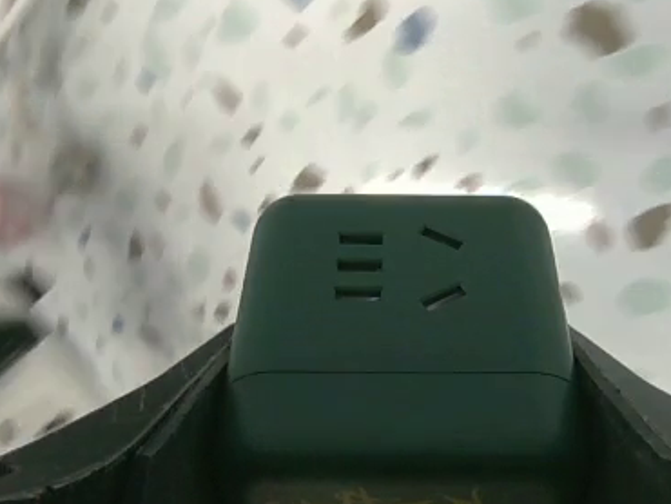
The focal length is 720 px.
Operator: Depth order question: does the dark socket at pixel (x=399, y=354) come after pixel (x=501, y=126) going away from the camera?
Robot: no
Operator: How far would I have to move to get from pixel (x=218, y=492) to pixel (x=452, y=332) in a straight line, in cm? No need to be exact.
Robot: Somewhere around 4cm.
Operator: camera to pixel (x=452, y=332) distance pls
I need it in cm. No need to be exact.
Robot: Pixel (x=452, y=332) sits about 11cm away.
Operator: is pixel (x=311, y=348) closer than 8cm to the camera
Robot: no
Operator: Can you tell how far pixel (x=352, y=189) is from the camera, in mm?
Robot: Estimated at 314mm.
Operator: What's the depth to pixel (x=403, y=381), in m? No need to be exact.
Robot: Approximately 0.11m.
